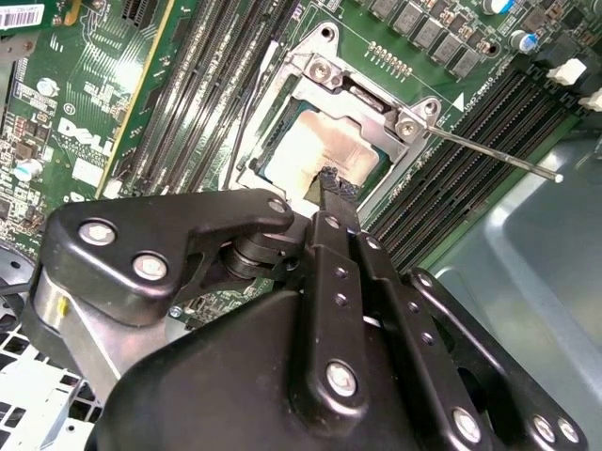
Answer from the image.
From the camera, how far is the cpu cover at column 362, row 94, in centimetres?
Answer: 16.0 cm
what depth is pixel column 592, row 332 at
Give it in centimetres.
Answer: 12.9 cm
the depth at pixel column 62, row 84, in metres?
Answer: 0.162 m
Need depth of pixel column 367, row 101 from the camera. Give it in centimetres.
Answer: 16.0 cm
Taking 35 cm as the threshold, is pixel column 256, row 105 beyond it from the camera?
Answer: No
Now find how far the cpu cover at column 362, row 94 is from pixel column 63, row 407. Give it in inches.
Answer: 9.6 in
